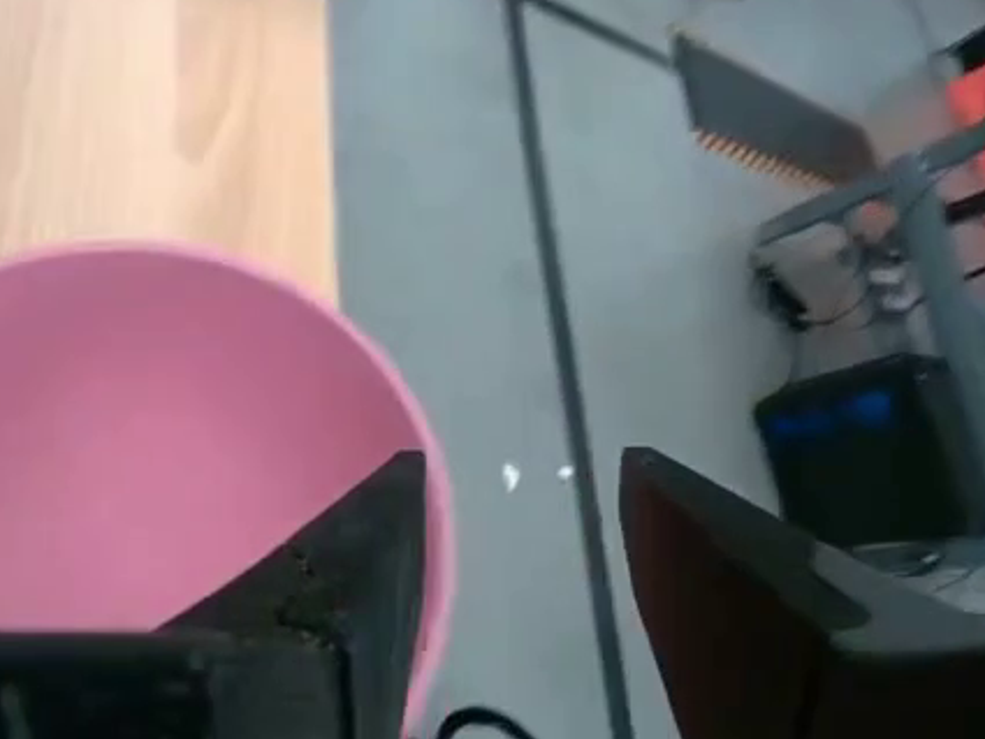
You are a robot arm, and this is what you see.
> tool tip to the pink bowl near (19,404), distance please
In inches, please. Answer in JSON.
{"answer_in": 6.7}
